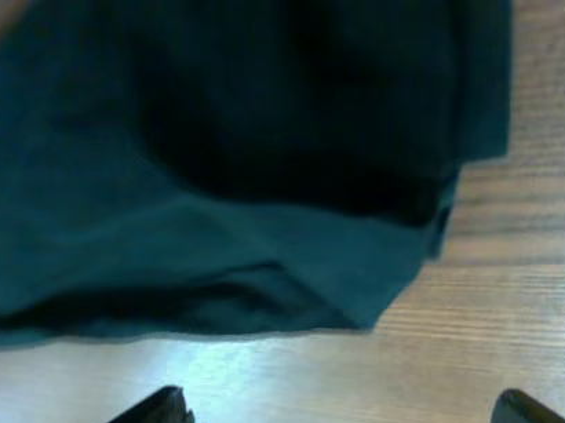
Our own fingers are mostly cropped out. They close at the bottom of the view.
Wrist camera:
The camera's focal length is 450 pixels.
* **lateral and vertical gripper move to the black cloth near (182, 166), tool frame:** 0.056 m left and 0.032 m up
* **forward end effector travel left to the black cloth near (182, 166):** 0.083 m
